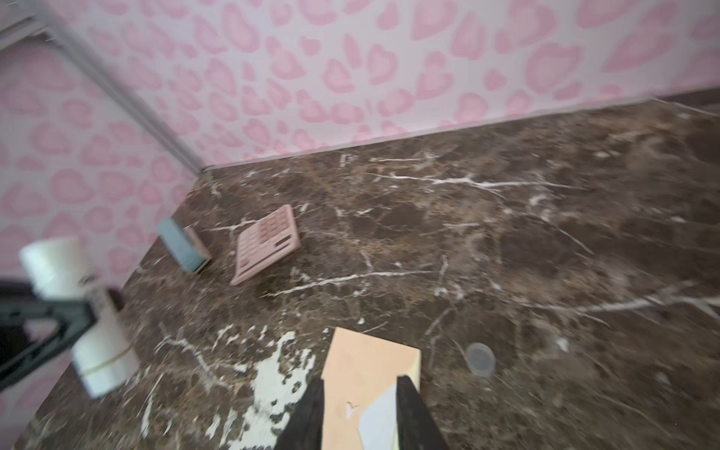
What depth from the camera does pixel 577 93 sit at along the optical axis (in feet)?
1.357

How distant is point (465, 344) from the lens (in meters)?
0.280

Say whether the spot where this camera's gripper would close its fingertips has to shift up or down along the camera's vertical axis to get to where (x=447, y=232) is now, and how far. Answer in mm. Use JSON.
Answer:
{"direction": "up", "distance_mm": 41}

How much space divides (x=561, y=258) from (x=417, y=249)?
0.546ft

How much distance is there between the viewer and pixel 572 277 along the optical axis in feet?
0.915

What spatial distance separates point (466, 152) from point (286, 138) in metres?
0.428

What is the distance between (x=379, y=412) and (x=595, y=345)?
223 mm

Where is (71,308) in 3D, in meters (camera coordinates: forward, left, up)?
(0.145, 0.165, -0.044)

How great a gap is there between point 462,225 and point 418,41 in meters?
0.290

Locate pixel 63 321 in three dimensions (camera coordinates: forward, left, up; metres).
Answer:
(0.144, 0.169, -0.051)

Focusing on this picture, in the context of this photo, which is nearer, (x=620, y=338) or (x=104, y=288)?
(x=104, y=288)

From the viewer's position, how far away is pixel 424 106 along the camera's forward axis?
490 millimetres

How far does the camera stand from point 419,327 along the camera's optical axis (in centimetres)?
30.6

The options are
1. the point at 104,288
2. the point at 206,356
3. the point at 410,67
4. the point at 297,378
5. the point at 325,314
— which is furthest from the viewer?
the point at 410,67

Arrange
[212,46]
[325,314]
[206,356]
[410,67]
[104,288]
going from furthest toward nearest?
[212,46] → [410,67] → [206,356] → [325,314] → [104,288]

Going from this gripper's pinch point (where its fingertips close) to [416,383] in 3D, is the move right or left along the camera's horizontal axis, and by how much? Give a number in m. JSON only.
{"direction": "right", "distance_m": 0.064}

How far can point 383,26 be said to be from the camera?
0.406m

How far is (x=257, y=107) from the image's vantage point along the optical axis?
583 mm

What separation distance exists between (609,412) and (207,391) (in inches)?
18.12

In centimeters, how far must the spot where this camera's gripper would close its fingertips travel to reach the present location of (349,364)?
24.2

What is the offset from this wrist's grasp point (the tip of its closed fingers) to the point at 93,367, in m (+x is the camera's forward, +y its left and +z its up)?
(0.059, 0.161, -0.030)

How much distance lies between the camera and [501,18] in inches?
14.39

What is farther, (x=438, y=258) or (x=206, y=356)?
(x=206, y=356)

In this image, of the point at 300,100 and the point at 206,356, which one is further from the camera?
the point at 300,100

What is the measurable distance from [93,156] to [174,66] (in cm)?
28.6

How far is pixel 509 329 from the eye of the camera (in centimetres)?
27.3

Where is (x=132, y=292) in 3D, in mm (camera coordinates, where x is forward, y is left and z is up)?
(549, 493, -136)
